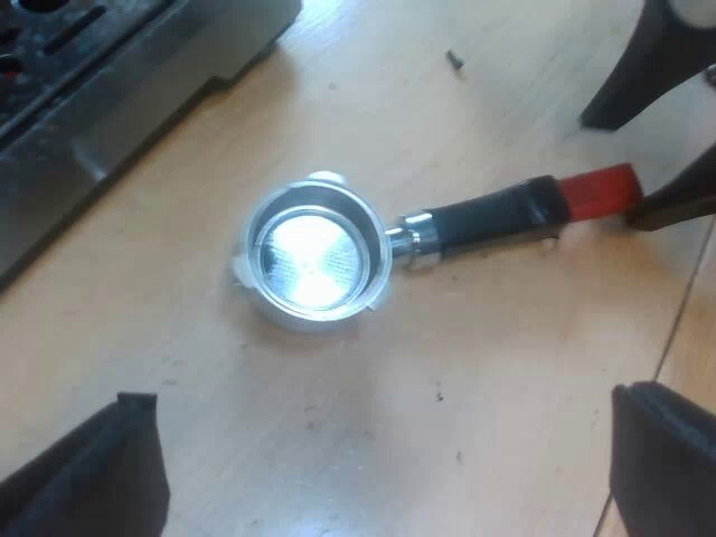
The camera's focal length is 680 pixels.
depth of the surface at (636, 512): 11 centimeters
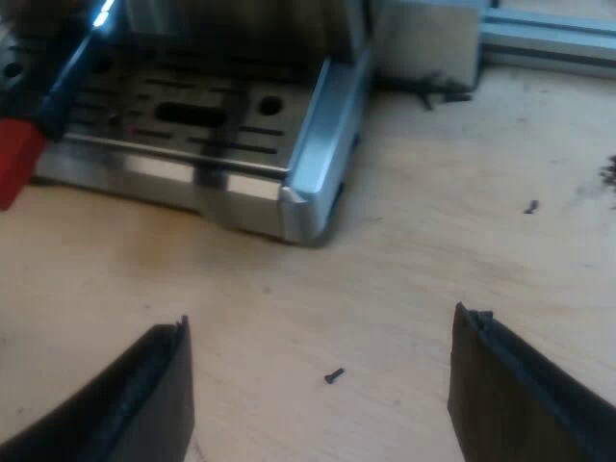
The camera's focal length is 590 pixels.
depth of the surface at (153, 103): 43 centimeters
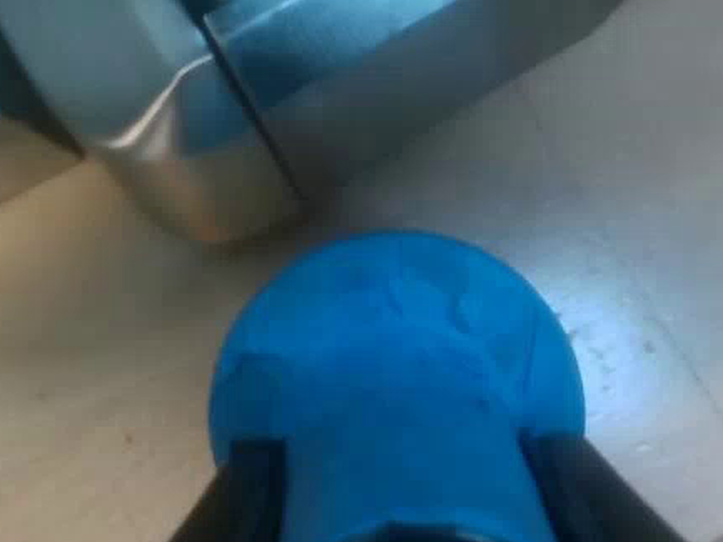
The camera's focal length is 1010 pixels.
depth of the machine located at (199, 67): 13 centimeters
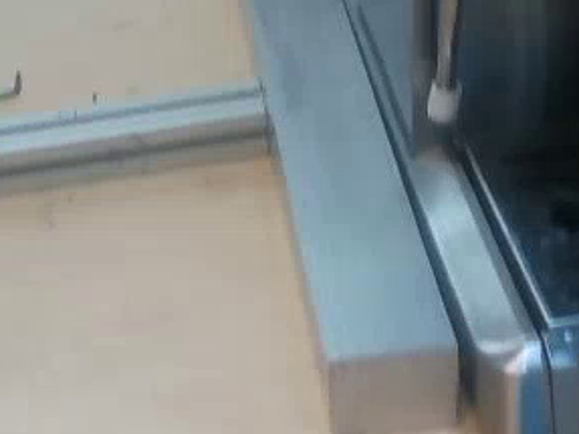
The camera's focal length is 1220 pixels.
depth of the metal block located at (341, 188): 55 centimeters
